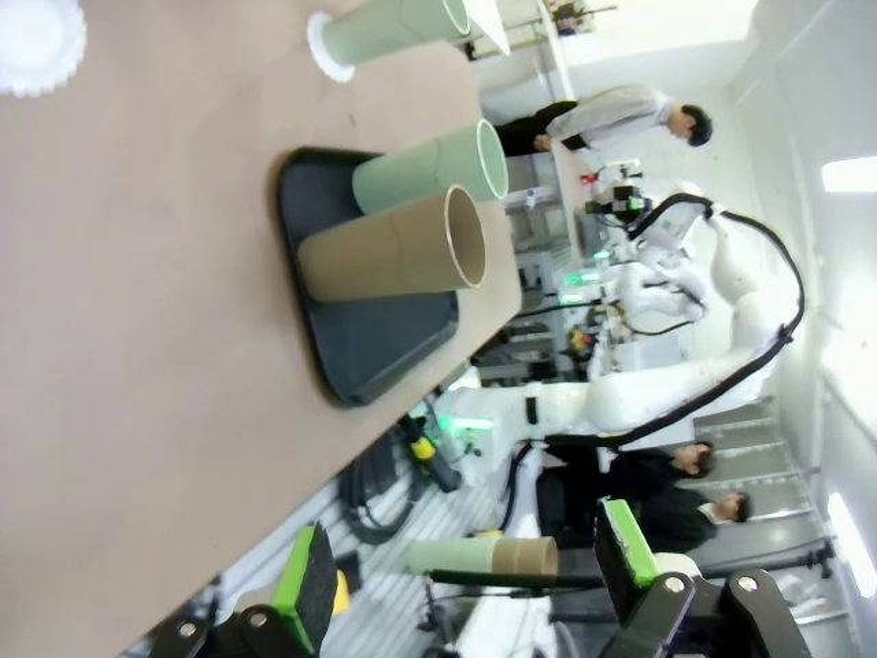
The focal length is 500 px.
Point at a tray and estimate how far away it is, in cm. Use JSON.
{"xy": [366, 342], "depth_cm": 53.5}
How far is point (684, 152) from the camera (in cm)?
438.5
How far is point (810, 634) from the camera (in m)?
1.993
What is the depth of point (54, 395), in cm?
22.9
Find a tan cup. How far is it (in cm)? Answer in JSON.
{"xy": [421, 246], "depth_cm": 37.9}
